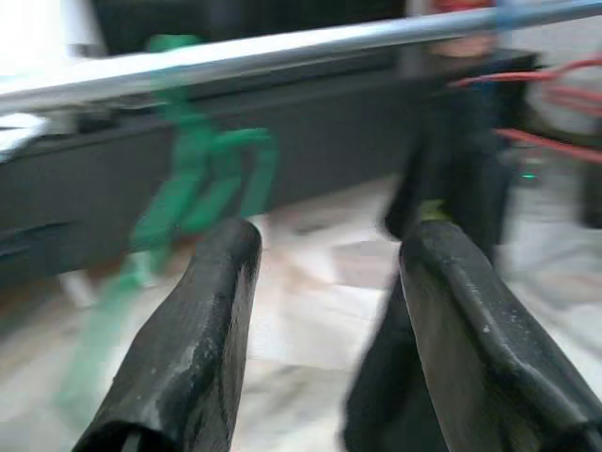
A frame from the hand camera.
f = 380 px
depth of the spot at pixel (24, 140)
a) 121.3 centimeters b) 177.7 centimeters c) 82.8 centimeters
c
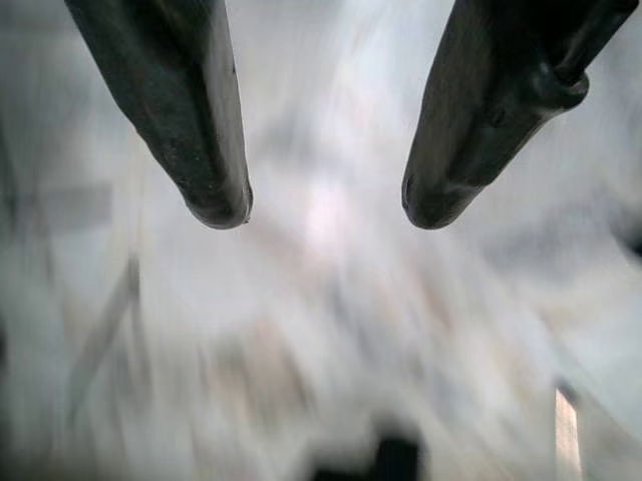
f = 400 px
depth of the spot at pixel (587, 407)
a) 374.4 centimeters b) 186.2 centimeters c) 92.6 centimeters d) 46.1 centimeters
c
